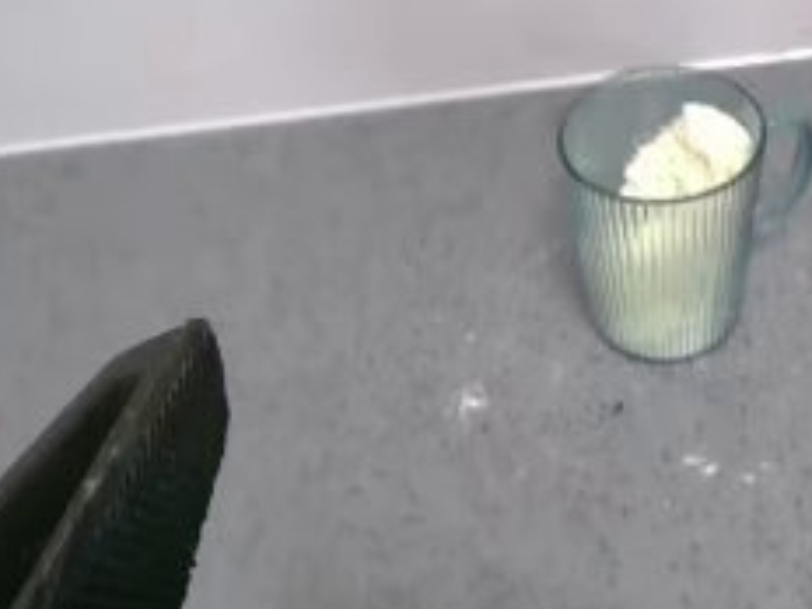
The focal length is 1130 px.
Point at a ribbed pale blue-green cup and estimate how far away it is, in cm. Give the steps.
Pixel: (663, 250)
Endpoints: (595, 324), (724, 80)
Apparent size = √((724 - 595)² + (324 - 80)²) = 276 px
Actual size ≈ 11.8 cm
Depth = focal length · actual size / apparent size = 1130 · 11.8 / 276 = 48.3 cm
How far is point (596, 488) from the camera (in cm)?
48.5
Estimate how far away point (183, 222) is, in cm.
61.4
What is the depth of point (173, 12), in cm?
60.8
